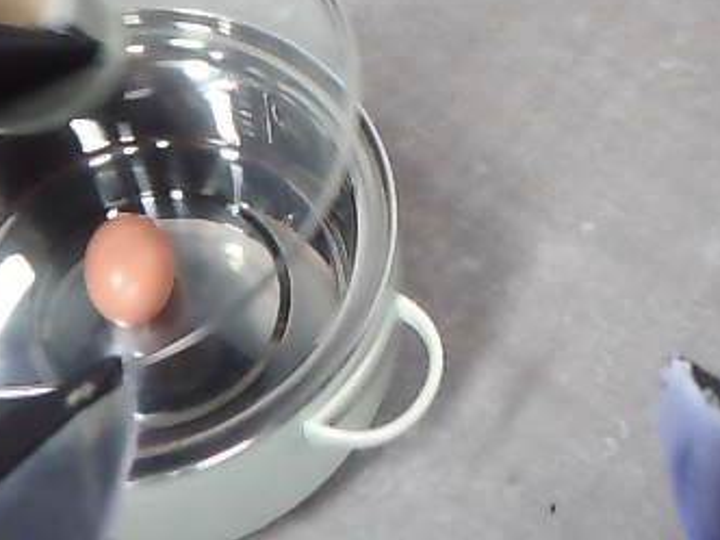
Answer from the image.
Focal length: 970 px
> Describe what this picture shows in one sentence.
A brown egg sits inside a shiny metal pot with a pale green outside and a looped handle, with gripper fingers at the edges of the view.
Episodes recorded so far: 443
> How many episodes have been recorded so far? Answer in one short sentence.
So far, 443 episodes have been recorded.
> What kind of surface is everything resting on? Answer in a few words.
A mottled grey surface
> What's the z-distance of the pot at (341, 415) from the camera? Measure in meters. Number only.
0.418
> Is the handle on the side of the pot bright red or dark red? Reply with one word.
Neither
